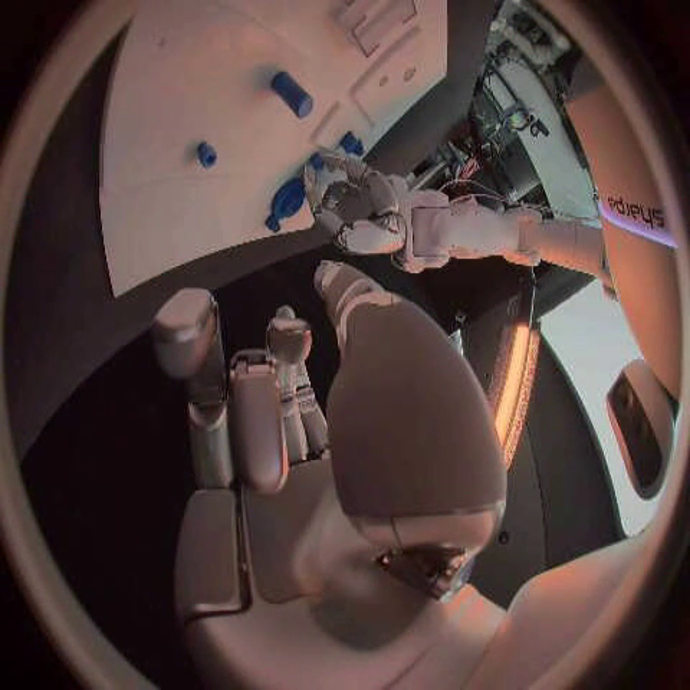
[request] Depth to the point at x=503, y=293, please. Use cm. Number only.
[reply] 247.7
[request] Depth to the point at x=434, y=163, please. Use cm. Number only.
[reply] 125.3
[request] Depth to the board located at x=187, y=216, please. Use cm. Number only.
[reply] 14.4
[request] Depth to the point at x=282, y=232, please. Use cm. Number only.
[reply] 35.3
[request] Depth to the point at x=220, y=206, please. Use cm. Number only.
[reply] 17.4
